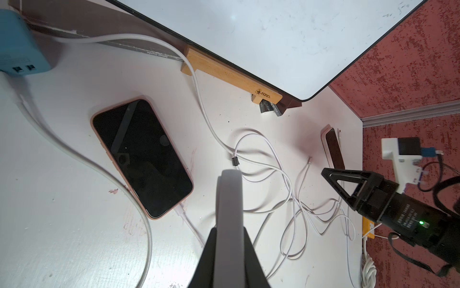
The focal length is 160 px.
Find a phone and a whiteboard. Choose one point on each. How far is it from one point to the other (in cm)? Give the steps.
Phone: at (142, 159), depth ≈ 22.0 cm
Whiteboard: at (273, 37), depth ≈ 24.0 cm
Gap across the image ≈ 25.0 cm
Depth gap = 24.0 - 22.0 = 2.0 cm
Distance = √(gap across the image² + depth gap²) = √(25.0² + 2.0²) = 25.1 cm
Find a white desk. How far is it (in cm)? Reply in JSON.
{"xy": [62, 224], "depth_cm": 17.8}
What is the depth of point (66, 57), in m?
0.192
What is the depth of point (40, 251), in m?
0.167
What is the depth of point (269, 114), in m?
0.381
